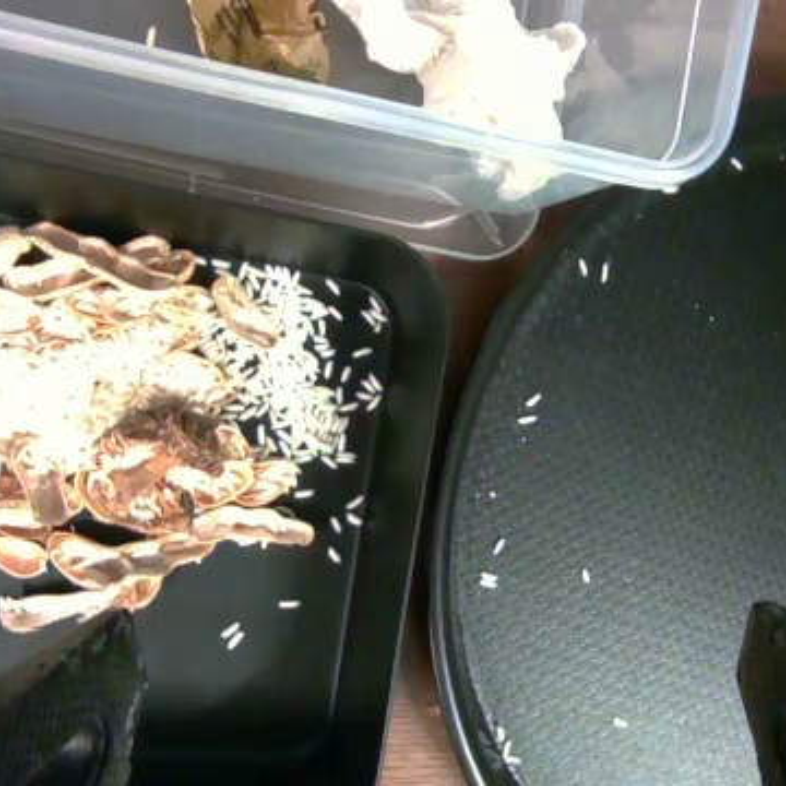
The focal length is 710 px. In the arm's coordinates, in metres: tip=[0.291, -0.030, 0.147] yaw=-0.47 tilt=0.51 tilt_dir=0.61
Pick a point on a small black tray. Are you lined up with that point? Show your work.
Small black tray: pixel (380, 590)
Where the gripper would land: (327, 487)
Error right in the image ≈ 0.019 m
Error up in the image ≈ -0.035 m
Image right, in the arm's axes = (cos(yaw), sin(yaw)) = (cos(-0.47), sin(-0.47)) = (0.892, -0.453)
Image up, in the arm's axes = (-sin(yaw), cos(yaw)) = (0.453, 0.892)
Move = error right × image right + error up × image up = 0.019 × (0.892, -0.453) + (-0.035) × (0.453, 0.892) = (0.001, -0.040) m
Target = tip + move = (0.291, -0.030) + (0.001, -0.040) = (0.292, -0.070) m
Distance to move = √(0.001² + (-0.040)²) = 0.040 m
Lined up (within 0.02 m)? 0.040 ≥ 0.02, so no
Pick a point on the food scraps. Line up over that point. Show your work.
Food scraps: pixel (97, 457)
Where the gripper would land: (327, 487)
Error right in the image ≈ -0.071 m
Error up in the image ≈ 0.012 m
Image right, in the arm's axes = (cos(yaw), sin(yaw)) = (cos(-0.47), sin(-0.47)) = (0.892, -0.453)
Image up, in the arm's axes = (-sin(yaw), cos(yaw)) = (0.453, 0.892)
Move = error right × image right + error up × image up = -0.071 × (0.892, -0.453) + 0.012 × (0.453, 0.892) = (-0.058, 0.043) m
Target = tip + move = (0.291, -0.030) + (-0.058, 0.043) = (0.233, 0.013) m
Distance to move = √((-0.058)² + 0.043²) = 0.072 m
Lined up before the move (within 0.02 m)? 0.072 ≥ 0.02, so no
